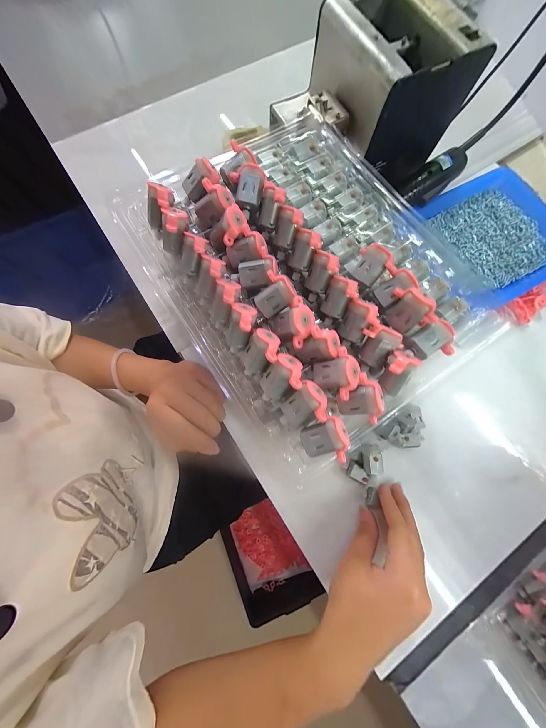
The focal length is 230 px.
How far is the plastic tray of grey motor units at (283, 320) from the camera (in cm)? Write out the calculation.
Endpoints: (166, 171), (417, 446)
Actual size ~ 28.8 cm
Apparent size = sqrt((417 - 166)**2 + (446 - 171)**2) = 372 px
Distance from the camera = focal length * actual size / apparent size = 230 * 28.8 / 372 = 17.8 cm
